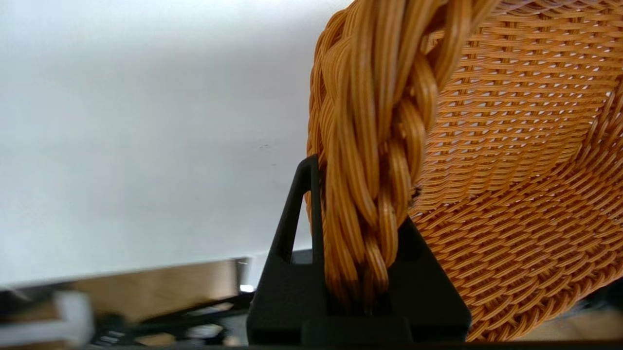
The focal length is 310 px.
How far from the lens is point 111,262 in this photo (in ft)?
0.894

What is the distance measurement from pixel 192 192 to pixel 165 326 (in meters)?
0.176

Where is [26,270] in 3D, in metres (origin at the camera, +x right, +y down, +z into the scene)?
(-0.238, 0.075, 0.256)

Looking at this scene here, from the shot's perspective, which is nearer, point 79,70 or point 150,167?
point 79,70

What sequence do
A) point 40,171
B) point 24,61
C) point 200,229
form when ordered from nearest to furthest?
1. point 24,61
2. point 40,171
3. point 200,229

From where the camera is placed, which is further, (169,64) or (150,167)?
(150,167)

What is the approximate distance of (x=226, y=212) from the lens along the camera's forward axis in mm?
279

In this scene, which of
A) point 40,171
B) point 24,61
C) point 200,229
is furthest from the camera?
point 200,229

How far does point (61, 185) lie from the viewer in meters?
0.234

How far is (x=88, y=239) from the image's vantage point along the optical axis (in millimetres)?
258

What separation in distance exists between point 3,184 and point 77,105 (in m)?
0.082

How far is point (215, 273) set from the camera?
13.97 inches

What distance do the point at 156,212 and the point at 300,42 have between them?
0.595 ft

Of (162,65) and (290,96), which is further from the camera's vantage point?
(290,96)

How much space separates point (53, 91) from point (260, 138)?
14.1 cm

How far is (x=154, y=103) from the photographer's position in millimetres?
225

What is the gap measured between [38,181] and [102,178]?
41mm

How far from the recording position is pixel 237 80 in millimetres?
234

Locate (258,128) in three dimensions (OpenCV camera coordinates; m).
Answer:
(-0.046, -0.041, 0.254)

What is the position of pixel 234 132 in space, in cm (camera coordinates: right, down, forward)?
(-6.5, -3.7, 25.0)

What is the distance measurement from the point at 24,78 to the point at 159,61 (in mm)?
82

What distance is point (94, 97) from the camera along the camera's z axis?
214 millimetres

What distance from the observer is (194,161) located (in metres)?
0.252
